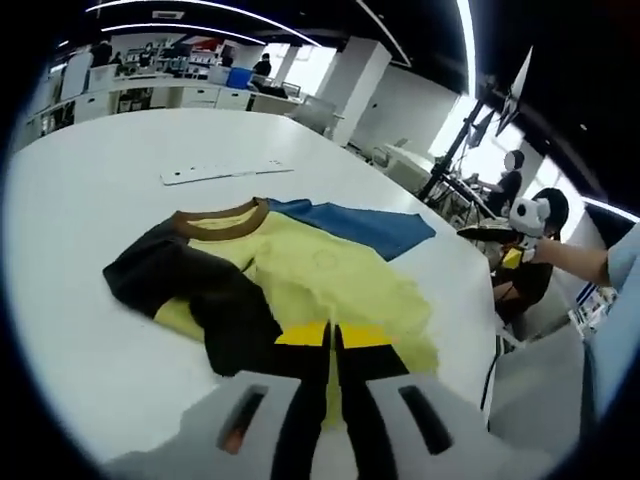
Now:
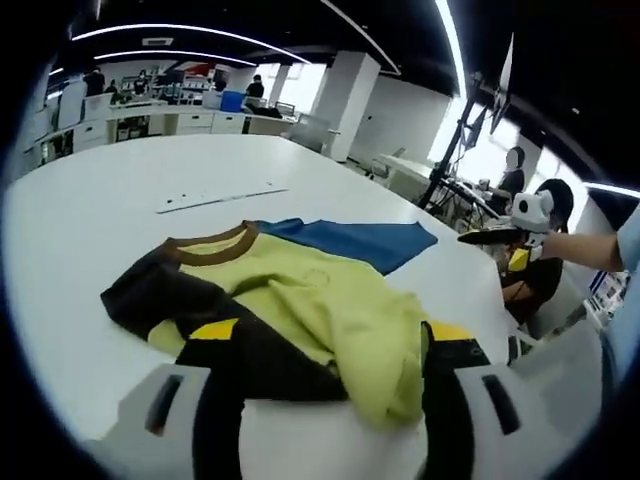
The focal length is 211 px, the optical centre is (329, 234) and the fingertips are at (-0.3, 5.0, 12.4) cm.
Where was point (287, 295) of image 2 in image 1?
[295, 275]
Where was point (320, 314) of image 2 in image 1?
[326, 297]
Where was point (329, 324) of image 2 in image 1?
[335, 308]
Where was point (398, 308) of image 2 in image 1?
[400, 295]
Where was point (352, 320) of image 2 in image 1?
[358, 304]
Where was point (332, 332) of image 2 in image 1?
[339, 315]
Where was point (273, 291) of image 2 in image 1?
[281, 270]
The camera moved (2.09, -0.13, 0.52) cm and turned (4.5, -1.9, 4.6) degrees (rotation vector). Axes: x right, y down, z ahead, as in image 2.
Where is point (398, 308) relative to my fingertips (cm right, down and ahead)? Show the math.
Match in image 1: (400, 295)
Lens distortion: small
Corrected for the turn = (400, 295) rotated by (-4.5, 1.9, -4.6) degrees = (415, 308)
Shift in x = 415 - 398 = 17 px
Pixels from centre = 415 - 329 = 86 px
Depth = (focal length * move right - pixels from centre * move ahead) / shift = (211 * 2.09 - 86 * 0.52) / 17 = (440.99 - 44.72) / 17 = 396.27 / 17 = 23.3 cm
Right of the camera ~ 8.3 cm
Down from the camera ~ 8.8 cm
Offset = (right, down, depth) - fingertips = (8.3, 8.8, 23.3) - (-0.3, 5.0, 12.4) = (8.6, 3.8, 10.9) cm
Between the fingers? no
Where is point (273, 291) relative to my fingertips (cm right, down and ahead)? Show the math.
Match in image 1: (281, 270)
Lens distortion: too large to triangulate
Depth by eye ~ 21.1 cm
Right of the camera ~ -5.9 cm
Down from the camera ~ 6.0 cm
Offset = (right, down, depth) - fingertips = (-5.9, 6.0, 21.1) - (-0.3, 5.0, 12.4) = (-5.6, 1.0, 8.7) cm
Between the fingers? no
